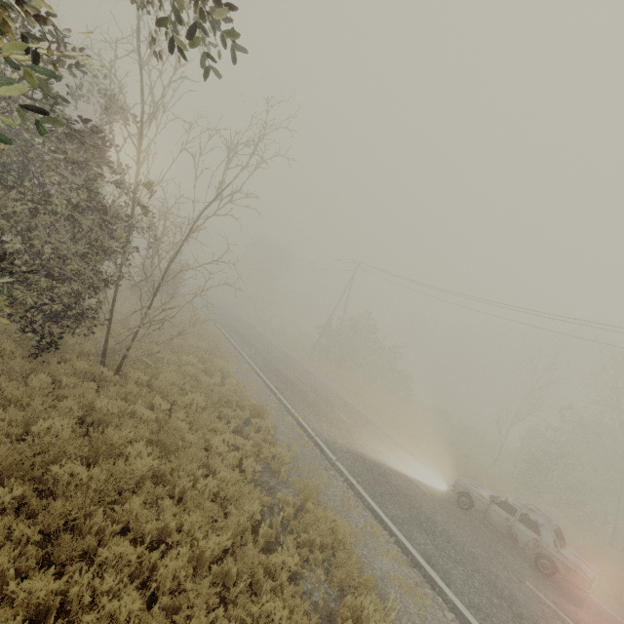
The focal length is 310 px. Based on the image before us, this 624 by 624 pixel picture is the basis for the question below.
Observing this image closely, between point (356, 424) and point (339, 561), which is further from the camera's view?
point (356, 424)

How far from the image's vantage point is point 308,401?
16.3 metres

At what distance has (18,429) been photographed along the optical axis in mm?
5902

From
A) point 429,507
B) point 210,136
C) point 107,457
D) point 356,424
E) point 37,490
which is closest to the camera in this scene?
point 37,490

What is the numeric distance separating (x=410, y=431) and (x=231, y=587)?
53.9 feet

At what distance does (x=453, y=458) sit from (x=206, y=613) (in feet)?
60.8

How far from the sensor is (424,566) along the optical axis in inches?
294

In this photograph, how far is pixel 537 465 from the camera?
19.5 m

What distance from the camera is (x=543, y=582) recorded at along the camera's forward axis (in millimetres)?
9172

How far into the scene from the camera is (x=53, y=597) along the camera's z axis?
11.9 feet

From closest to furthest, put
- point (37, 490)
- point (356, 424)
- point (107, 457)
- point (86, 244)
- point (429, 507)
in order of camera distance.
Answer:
point (37, 490) < point (107, 457) < point (86, 244) < point (429, 507) < point (356, 424)

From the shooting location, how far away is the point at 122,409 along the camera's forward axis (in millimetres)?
8039

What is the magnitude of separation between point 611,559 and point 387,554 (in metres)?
15.0

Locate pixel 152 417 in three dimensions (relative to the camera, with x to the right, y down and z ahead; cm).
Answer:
(-409, 271, 800)

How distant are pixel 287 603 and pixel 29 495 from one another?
4012mm

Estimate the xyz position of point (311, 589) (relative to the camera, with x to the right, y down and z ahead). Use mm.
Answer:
(-9, 4998, 5621)

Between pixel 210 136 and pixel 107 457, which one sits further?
pixel 210 136

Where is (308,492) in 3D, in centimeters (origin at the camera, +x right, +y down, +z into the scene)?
(-9, 455, 785)

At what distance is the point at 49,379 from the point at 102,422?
206 centimetres

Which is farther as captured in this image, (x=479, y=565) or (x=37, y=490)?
(x=479, y=565)

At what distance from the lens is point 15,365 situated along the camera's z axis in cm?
725
